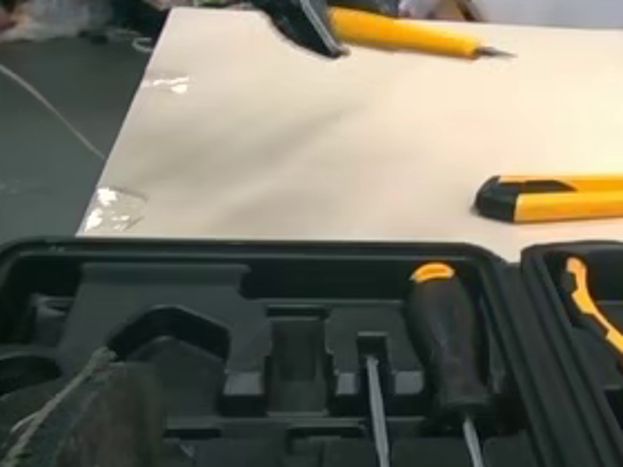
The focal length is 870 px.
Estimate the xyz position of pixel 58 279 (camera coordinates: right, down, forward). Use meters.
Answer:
(-0.092, 0.017, 0.333)

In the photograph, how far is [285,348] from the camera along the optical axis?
303 millimetres

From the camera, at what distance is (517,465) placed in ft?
0.796

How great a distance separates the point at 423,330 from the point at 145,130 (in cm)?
25.8

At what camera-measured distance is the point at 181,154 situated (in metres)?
0.476

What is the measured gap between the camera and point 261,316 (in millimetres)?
308

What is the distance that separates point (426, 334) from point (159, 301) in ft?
0.310

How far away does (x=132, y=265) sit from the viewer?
1.094 feet

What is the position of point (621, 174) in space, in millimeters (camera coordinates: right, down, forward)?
(164, -31, 450)

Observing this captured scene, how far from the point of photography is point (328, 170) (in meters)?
0.465

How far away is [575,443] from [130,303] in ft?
0.522

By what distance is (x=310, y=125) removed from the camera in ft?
1.693

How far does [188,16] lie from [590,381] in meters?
0.511

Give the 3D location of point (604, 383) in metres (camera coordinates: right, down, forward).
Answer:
(0.093, 0.048, 0.269)

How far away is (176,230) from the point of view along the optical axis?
1.322ft

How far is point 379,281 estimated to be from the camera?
0.335 meters

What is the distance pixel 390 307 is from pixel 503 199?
115 millimetres
